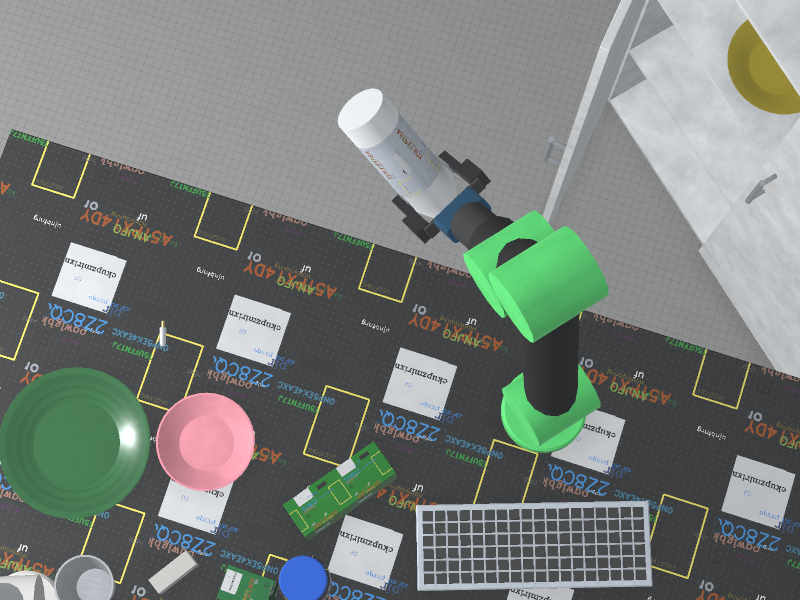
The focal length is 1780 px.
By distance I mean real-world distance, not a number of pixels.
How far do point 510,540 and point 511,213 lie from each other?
43.03 inches

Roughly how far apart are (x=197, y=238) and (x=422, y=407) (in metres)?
0.448

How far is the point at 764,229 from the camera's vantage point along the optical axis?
3176 millimetres

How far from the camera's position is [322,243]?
9.259 feet

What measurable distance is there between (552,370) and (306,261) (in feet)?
1.966

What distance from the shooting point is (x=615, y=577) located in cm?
270.6

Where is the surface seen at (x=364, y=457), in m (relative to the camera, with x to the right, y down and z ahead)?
(-0.053, 0.235, 2.654)

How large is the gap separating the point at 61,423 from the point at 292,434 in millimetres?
360

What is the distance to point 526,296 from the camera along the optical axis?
2093 mm

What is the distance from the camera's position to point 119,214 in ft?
9.287

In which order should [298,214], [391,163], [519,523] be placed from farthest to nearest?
[298,214]
[519,523]
[391,163]

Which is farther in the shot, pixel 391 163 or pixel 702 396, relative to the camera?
pixel 702 396

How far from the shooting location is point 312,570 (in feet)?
8.600

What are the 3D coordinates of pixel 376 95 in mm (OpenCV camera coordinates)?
(-33, -285, 2479)

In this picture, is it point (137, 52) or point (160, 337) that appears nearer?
point (160, 337)

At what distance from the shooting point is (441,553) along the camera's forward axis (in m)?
2.712

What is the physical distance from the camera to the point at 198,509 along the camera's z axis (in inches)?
107.92

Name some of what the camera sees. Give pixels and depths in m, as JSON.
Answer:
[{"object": "box", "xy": [340, 491], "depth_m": 2.645}, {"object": "block", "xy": [173, 572], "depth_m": 2.687}]
